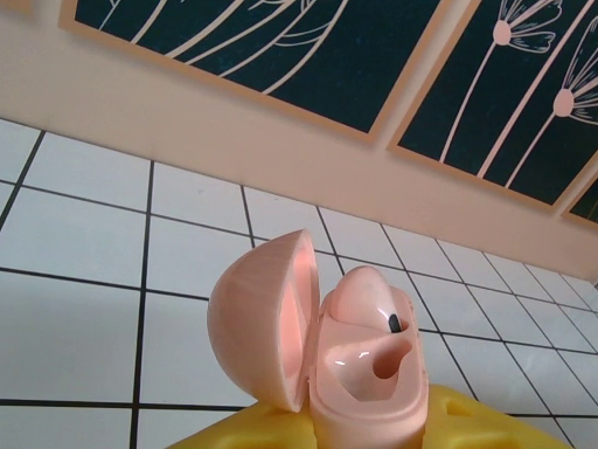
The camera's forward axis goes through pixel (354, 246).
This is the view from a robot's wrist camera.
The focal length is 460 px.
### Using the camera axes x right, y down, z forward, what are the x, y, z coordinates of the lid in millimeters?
[-14, 9, 71]

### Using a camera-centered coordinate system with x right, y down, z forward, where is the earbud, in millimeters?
[1, 11, 92]

